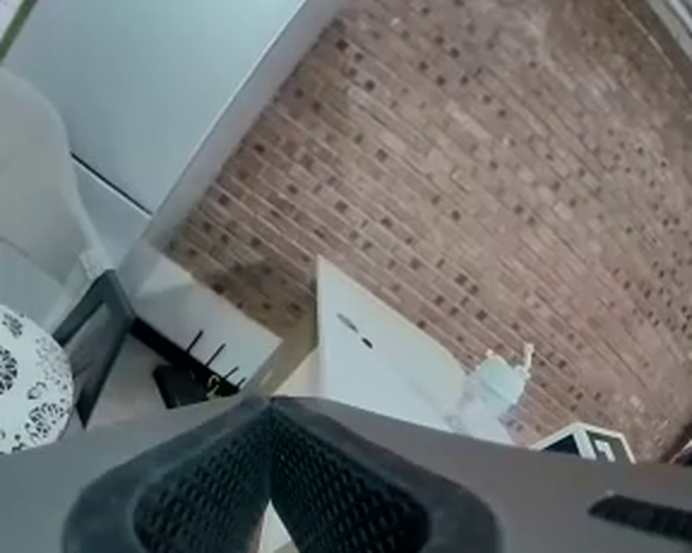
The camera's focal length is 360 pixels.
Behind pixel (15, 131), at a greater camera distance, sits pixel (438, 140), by 0.88 m.
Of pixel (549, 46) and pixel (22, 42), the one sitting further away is pixel (549, 46).
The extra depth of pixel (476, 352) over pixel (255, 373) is 0.32 m.
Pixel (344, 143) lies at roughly 1.24 m from the camera.
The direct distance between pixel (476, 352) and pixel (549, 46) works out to 1.27 m.
